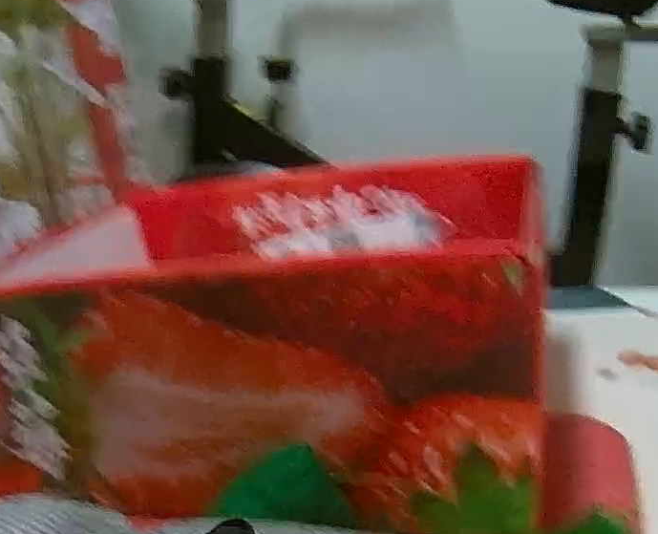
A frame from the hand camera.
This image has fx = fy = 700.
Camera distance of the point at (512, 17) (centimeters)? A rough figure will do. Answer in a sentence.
The depth of the point at (512, 17) is 119 cm.
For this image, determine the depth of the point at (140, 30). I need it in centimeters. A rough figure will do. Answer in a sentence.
The camera is separated from the point at (140, 30) by 137 cm.
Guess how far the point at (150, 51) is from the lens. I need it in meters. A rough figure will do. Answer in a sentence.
The point at (150, 51) lies at roughly 1.37 m from the camera.
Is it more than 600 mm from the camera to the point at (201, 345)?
Nope.
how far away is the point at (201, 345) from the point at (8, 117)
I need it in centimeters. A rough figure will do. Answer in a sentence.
As the crow flies, the point at (8, 117) to the point at (201, 345) is 62 cm.
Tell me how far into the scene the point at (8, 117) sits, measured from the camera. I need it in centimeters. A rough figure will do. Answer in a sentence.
Measured from the camera, the point at (8, 117) is 78 cm away.
